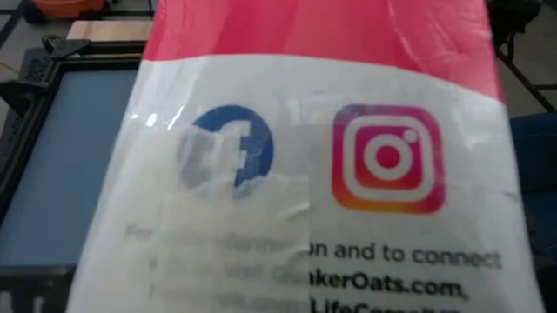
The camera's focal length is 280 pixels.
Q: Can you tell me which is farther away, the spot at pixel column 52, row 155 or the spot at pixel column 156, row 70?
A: Looks like the spot at pixel column 52, row 155.
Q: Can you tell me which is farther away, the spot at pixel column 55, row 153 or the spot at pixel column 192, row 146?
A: Looks like the spot at pixel column 55, row 153.
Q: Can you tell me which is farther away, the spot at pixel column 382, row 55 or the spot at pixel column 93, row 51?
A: Looks like the spot at pixel column 93, row 51.
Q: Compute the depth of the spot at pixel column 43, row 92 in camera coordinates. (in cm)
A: It's roughly 49.9 cm from the lens.
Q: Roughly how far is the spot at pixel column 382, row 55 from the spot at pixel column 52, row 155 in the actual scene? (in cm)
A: They're about 55.3 cm apart.
